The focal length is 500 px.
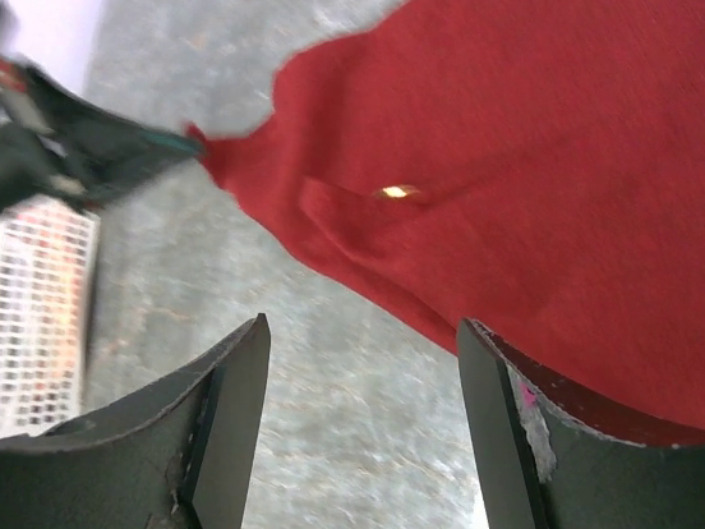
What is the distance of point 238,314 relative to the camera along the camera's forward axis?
387mm

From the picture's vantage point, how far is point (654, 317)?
0.207m

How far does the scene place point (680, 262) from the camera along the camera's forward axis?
204 mm

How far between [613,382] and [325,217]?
160 mm

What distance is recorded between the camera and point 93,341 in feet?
1.742

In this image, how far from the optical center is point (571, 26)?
0.816 feet

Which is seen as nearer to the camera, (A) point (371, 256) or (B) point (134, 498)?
(B) point (134, 498)

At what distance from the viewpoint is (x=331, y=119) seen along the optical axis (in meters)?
0.345

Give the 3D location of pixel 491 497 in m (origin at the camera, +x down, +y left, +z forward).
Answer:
(0.054, -0.032, 0.113)

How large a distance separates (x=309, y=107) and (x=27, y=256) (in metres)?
0.334

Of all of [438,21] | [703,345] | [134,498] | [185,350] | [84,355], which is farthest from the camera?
[84,355]

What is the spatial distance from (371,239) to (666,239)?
0.138 metres

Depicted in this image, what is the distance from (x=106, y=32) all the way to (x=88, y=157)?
1.299 feet

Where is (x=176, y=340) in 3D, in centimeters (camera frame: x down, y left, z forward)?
(6.5, 15.1, 43.4)

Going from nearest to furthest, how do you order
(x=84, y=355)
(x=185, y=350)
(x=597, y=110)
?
(x=597, y=110)
(x=185, y=350)
(x=84, y=355)

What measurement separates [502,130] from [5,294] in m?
0.462

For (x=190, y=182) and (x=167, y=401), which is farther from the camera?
(x=190, y=182)

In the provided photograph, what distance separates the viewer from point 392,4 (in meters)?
0.335

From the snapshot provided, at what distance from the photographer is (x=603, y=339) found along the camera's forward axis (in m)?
0.218

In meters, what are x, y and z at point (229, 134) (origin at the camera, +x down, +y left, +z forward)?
(-0.111, 0.106, 0.431)

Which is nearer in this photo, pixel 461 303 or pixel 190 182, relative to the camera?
pixel 461 303

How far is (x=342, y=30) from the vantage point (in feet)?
1.185

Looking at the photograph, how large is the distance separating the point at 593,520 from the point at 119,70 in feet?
2.200
